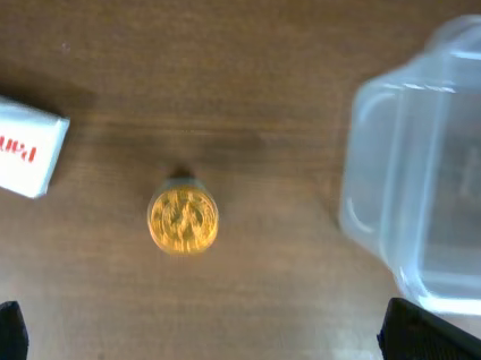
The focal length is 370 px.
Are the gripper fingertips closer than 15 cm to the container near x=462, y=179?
No
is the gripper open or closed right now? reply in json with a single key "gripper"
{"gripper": "open"}
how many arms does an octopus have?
an octopus has eight arms.
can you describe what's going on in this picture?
it's a view looking down at a brown wooden surface with a small round item with an orange-yellow top near the middle. a clear plastic container sits on the right, and part of a white item with red lettering shows on the left. dark gripper tips poke in at the bottom corners.
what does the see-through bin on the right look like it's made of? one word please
plastic
